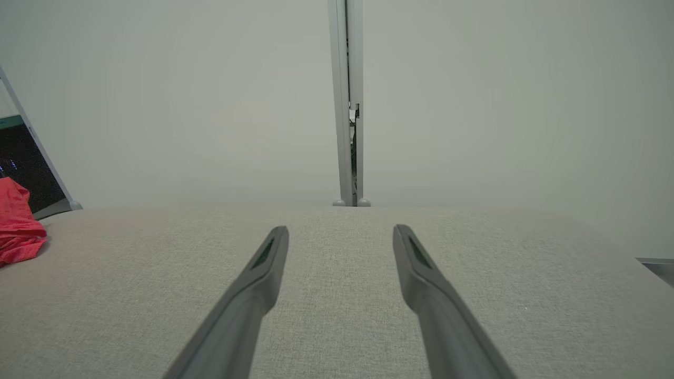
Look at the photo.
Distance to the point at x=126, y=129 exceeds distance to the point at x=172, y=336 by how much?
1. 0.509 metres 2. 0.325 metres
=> 1.
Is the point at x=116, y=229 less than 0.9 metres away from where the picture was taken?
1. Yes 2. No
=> 1.
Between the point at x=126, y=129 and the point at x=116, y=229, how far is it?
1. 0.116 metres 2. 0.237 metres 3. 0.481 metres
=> 3.
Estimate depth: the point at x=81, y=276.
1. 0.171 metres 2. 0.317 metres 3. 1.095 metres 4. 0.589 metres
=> 2.
